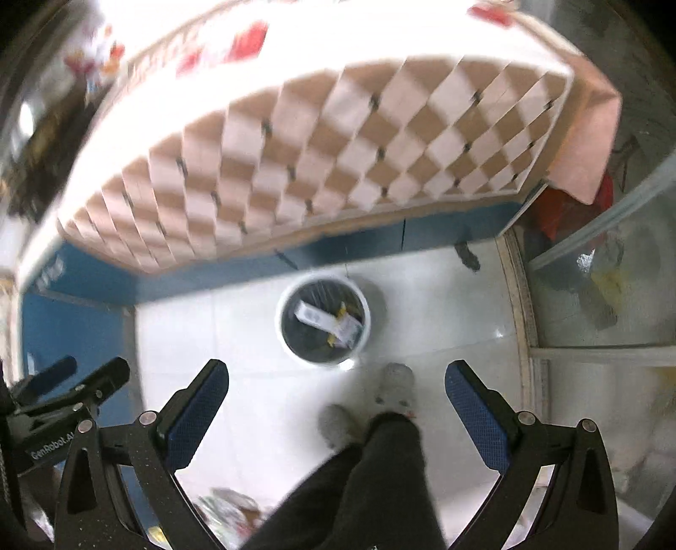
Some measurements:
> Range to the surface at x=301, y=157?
About 27.6 cm.
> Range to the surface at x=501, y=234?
About 77.4 cm.
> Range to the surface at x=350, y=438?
About 71.4 cm.
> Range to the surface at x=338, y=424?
About 75.6 cm.
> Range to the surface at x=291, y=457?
About 81.6 cm.
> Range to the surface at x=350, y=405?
About 81.8 cm.
